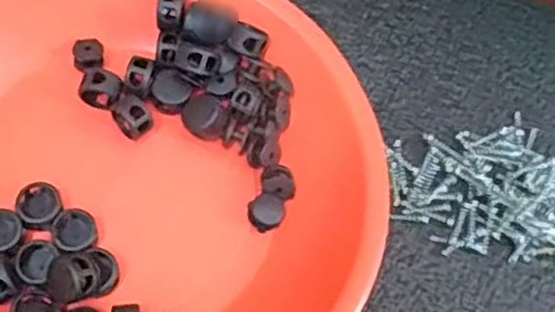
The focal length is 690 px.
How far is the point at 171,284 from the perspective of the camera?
0.863 feet

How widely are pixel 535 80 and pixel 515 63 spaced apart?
0.011 metres

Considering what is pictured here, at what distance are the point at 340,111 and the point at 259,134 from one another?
33 mm

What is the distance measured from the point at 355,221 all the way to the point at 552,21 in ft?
0.524

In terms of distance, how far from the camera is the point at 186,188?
0.280 metres

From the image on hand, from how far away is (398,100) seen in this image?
316 mm

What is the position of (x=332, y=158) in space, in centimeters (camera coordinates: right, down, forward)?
(2.1, 0.1, 27.8)

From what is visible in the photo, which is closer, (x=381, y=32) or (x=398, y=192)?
(x=398, y=192)

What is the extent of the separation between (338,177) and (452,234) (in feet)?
0.180

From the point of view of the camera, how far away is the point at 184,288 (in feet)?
0.863

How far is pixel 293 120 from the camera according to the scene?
0.954 ft

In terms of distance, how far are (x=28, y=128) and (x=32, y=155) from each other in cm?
1.1

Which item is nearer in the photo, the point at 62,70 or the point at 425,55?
the point at 62,70

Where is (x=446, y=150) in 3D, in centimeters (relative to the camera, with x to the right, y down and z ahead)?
(7.0, -0.2, 30.4)

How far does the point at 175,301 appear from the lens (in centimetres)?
26.0

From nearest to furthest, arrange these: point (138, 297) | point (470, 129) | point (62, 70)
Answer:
point (138, 297) → point (62, 70) → point (470, 129)

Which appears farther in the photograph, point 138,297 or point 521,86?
point 521,86

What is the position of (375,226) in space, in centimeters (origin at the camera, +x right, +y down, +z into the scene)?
(3.5, 2.6, 26.0)

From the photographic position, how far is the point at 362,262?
254 mm

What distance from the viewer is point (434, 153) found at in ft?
0.993

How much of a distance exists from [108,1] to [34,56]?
0.129 ft

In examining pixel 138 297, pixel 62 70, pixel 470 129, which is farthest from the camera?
pixel 470 129

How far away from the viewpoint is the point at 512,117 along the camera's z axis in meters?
0.321
